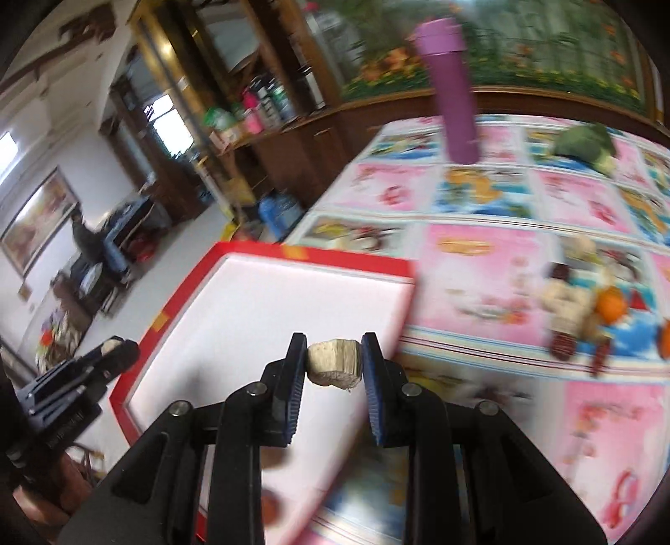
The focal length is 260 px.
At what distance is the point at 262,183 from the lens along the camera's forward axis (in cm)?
202.6

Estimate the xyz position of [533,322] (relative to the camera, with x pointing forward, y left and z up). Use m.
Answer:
(0.149, -0.153, -0.034)

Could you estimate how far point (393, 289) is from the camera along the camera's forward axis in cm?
21.7

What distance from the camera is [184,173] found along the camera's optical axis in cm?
310.1

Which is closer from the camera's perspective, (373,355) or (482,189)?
(373,355)

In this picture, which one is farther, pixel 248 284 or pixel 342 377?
pixel 248 284

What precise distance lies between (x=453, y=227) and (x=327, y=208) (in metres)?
0.172

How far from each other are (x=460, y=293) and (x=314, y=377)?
0.146m

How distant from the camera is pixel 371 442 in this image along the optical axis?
0.466 feet

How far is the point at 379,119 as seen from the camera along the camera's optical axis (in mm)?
1141

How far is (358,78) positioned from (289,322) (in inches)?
54.72

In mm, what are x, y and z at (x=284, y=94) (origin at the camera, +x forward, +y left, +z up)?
(1289, 293, 1121)

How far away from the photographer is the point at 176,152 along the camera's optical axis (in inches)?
120.89

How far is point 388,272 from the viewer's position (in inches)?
8.45

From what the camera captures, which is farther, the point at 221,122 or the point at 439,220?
the point at 221,122

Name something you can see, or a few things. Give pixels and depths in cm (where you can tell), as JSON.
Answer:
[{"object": "green vegetable", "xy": [586, 140]}, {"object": "cartoon-print tablecloth", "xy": [494, 268], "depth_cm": 19.5}, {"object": "purple flask", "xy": [454, 90], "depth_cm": 25.0}]

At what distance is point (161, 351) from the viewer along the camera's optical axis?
0.256 m

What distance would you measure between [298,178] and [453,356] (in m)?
1.554
